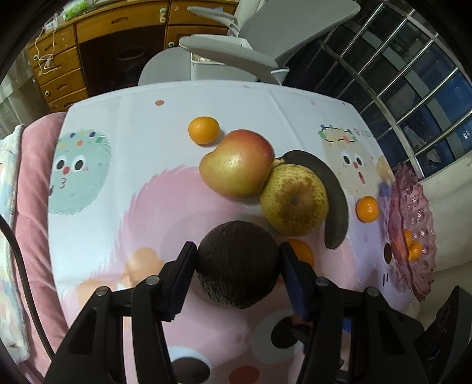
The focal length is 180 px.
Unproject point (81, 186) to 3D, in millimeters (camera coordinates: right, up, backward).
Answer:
(-167, 15, -146)

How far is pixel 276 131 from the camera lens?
24.6cm

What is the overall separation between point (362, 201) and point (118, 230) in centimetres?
31.3

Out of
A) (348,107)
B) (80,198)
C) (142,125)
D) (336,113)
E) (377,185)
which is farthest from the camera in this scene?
(348,107)

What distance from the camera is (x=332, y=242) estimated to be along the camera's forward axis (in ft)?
0.625

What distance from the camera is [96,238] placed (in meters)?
0.136

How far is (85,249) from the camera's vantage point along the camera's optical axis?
0.128m

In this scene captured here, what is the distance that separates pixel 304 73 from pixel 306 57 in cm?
9.0

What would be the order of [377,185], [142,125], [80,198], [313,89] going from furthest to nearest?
[313,89] → [377,185] → [142,125] → [80,198]

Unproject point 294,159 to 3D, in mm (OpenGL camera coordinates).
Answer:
(73, 50, -210)

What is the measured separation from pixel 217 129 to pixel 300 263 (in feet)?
0.526

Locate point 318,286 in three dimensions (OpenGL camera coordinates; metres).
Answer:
(0.040, -0.041, -0.073)

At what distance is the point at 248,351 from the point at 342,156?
0.322 metres

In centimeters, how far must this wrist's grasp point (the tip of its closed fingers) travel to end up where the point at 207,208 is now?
6.2

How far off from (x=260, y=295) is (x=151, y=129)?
8.16 inches

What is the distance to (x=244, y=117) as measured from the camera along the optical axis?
237 millimetres

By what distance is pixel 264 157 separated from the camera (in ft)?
0.477

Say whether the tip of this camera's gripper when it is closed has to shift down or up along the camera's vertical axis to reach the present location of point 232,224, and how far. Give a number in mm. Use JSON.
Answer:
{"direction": "up", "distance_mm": 20}

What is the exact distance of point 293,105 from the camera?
11.26 inches

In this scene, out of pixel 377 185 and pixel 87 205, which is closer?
pixel 87 205

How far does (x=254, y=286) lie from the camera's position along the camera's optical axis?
0.307 feet

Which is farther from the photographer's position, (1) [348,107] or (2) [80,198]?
(1) [348,107]

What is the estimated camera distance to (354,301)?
64 millimetres

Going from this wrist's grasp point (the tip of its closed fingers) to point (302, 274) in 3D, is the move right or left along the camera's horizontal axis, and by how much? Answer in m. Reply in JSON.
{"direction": "right", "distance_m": 0.034}

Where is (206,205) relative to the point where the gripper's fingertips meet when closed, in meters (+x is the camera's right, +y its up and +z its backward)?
(-0.028, 0.029, -0.049)

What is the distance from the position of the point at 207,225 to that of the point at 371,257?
0.259 m

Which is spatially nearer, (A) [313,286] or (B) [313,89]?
(A) [313,286]
